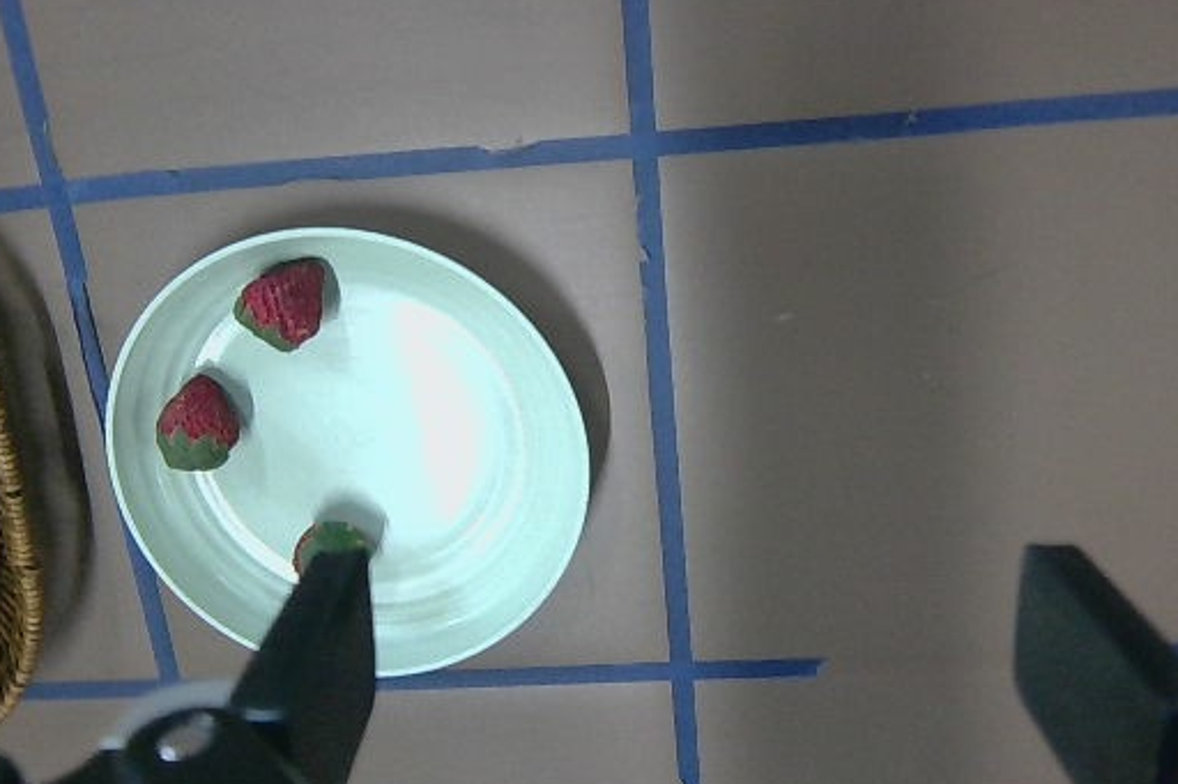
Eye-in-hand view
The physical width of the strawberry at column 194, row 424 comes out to 3cm.
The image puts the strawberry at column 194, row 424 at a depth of 43cm.
